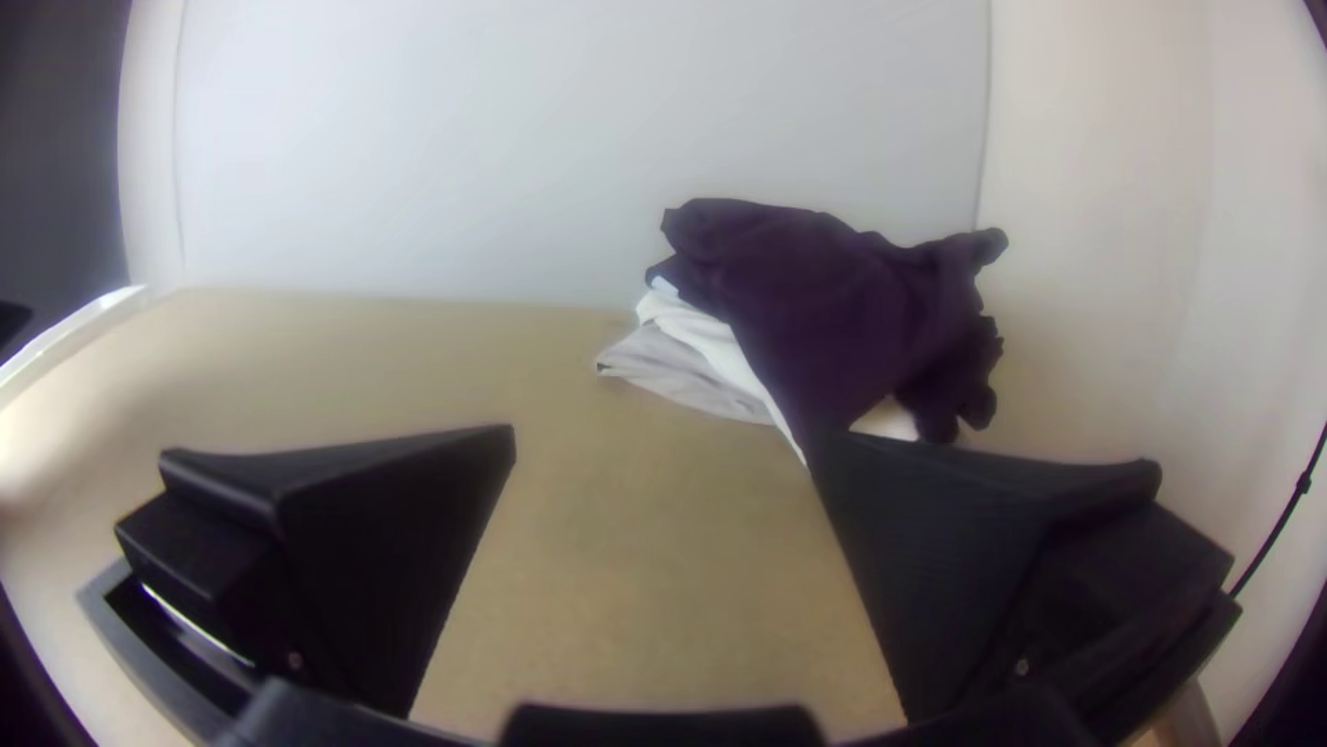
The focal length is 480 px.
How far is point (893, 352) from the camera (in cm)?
29.8
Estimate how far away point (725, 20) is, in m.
0.605
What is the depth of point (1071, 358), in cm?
53.7
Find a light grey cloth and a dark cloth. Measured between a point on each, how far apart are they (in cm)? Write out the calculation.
Light grey cloth: pixel (651, 358), depth ≈ 39.6 cm
Dark cloth: pixel (850, 310), depth ≈ 32.3 cm
Difference in the image plane ≈ 14.9 cm
Depth difference = 39.6 − 32.3 = 7.3 cm
Distance = √(difference in the image plane² + depth difference²) = √(14.9² + 7.3²) = 16.6 cm
